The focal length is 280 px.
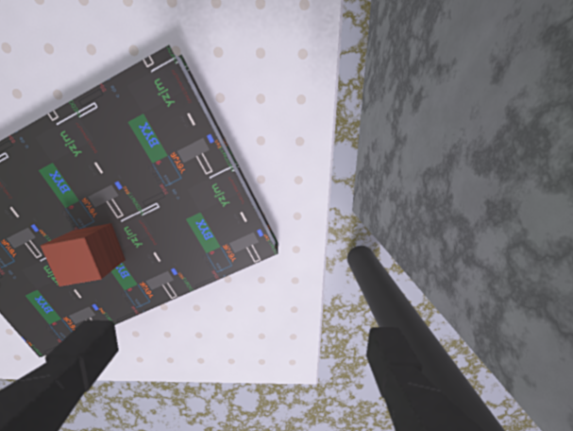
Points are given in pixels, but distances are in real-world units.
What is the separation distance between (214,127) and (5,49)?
5.55 inches

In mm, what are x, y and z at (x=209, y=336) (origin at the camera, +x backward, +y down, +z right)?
(-242, 104, -67)

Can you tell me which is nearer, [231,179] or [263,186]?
[231,179]

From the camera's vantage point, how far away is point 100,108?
0.17m

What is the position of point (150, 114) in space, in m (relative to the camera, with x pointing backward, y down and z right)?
(-0.171, -0.061, -0.083)

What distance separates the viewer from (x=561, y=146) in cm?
22.3

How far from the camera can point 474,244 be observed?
32.0 cm

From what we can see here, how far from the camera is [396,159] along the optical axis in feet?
1.80

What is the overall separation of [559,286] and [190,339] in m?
0.30

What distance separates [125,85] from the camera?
166mm

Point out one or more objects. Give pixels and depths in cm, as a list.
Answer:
- book (124, 180): 18.2 cm
- block (84, 254): 16.7 cm

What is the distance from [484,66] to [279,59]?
0.26 meters

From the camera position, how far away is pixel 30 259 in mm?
198

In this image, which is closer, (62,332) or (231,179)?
(231,179)

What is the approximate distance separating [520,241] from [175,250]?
29.9 cm

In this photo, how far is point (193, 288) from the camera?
205 millimetres

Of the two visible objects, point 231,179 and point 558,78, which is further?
point 558,78

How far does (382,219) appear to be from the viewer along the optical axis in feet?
2.02
